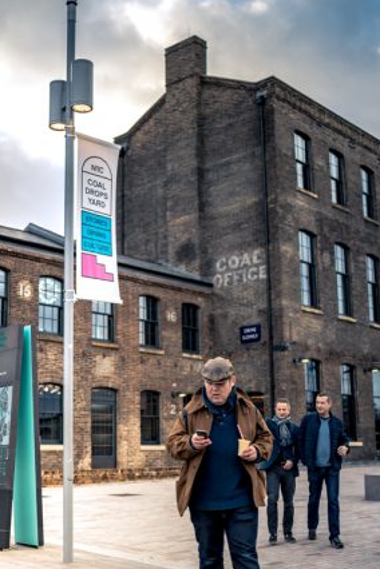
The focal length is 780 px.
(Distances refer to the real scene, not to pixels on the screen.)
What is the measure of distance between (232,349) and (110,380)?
210 inches

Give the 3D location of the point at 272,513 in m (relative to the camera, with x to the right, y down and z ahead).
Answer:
(1.03, 2.87, 9.63)

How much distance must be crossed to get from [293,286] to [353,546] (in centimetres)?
1863

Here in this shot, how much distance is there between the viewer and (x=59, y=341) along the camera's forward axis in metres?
23.0

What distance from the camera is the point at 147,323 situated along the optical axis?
26339mm

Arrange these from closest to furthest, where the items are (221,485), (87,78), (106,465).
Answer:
(221,485), (87,78), (106,465)

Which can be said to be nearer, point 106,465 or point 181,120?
point 106,465

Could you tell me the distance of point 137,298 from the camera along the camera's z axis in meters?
25.7

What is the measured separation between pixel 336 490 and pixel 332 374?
19.6 meters

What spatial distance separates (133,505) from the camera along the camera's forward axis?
14710 millimetres

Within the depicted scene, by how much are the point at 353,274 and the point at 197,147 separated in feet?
26.0

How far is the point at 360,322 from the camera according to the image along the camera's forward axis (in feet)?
100

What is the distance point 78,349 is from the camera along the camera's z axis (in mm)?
23642

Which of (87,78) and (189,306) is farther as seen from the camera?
(189,306)

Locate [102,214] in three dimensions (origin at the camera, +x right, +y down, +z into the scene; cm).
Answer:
(-104, -83, 926)

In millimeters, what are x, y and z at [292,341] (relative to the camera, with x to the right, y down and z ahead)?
(3540, 1966, 26756)

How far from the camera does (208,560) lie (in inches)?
201

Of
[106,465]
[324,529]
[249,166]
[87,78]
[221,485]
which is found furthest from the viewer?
[249,166]

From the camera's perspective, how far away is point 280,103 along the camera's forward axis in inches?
1117

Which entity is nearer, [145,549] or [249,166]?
[145,549]

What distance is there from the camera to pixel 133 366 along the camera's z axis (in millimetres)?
25158

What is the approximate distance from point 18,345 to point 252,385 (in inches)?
716

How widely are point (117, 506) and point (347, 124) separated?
21668 mm
